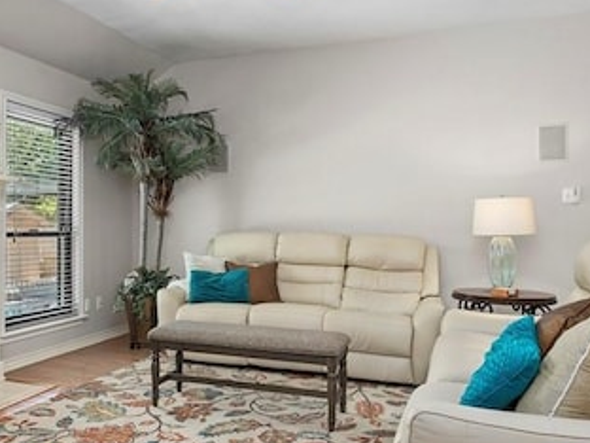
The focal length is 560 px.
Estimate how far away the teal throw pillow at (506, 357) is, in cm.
174.0
